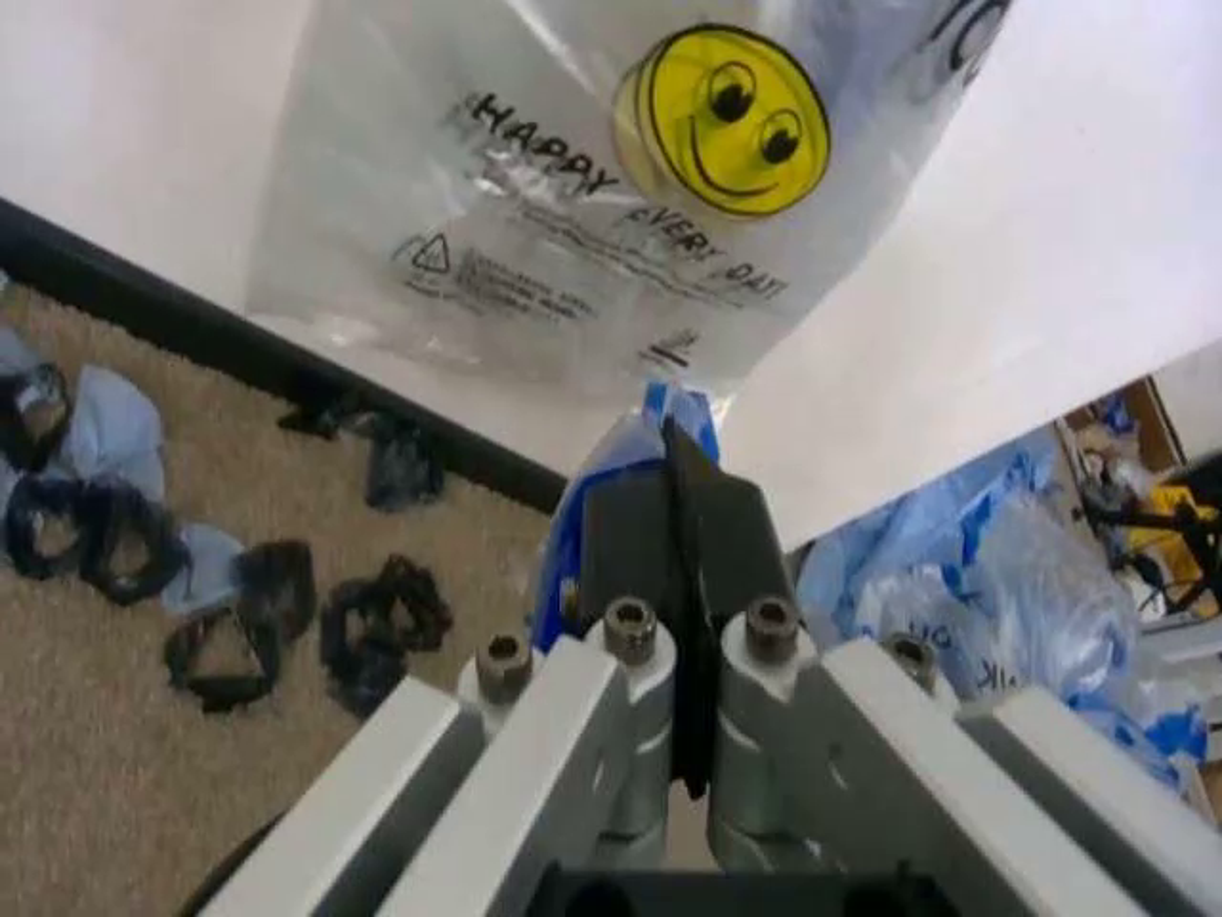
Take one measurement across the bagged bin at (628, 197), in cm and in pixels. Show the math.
Physical size ≈ 33.2 cm
Edges: (268, 197), (902, 197)
Size in the image = 902 − 268 = 634 px
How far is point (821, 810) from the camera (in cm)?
7.9
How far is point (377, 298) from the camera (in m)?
0.297
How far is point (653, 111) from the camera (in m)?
0.262
